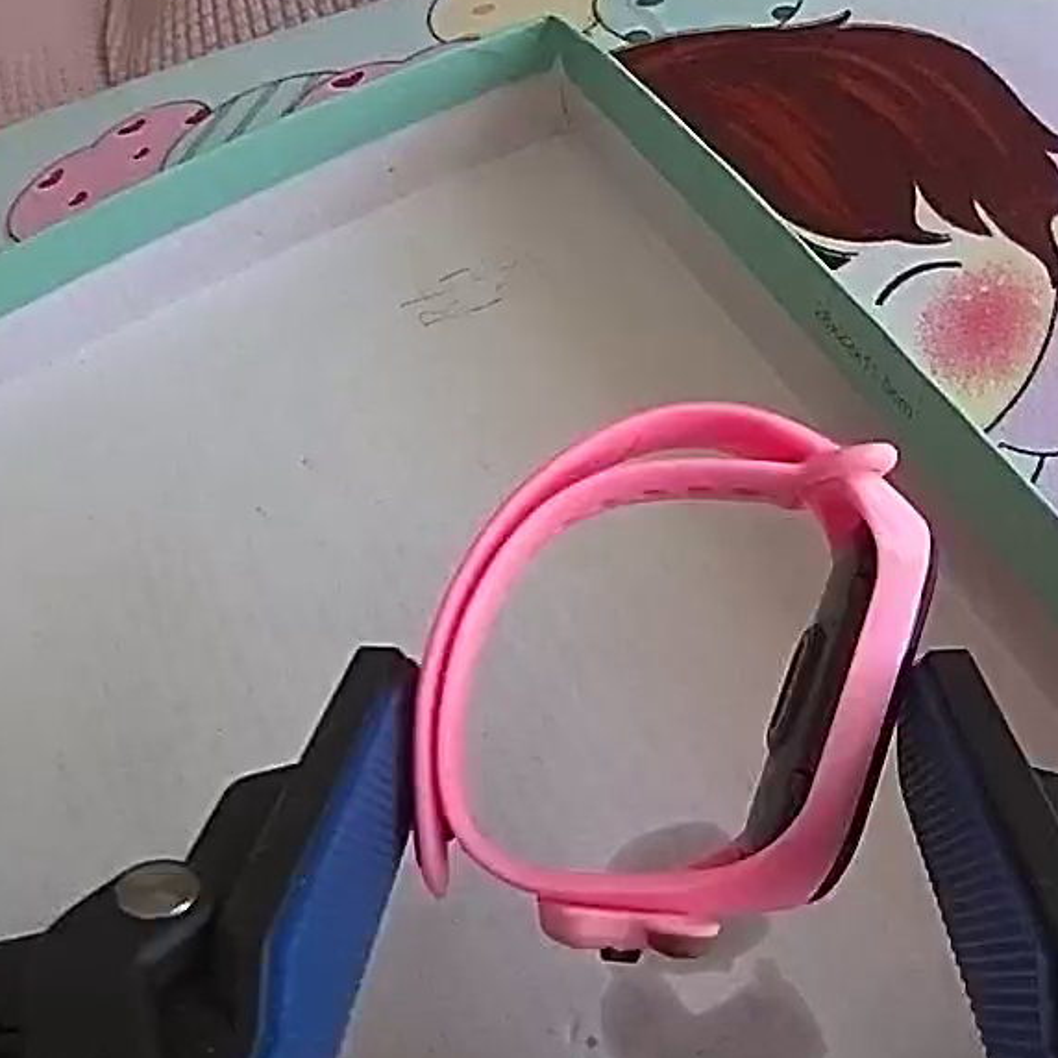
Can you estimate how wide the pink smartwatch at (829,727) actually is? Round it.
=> 5 centimetres wide.
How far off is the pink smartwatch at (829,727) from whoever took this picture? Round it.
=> Roughly 11 centimetres from the viewpoint.
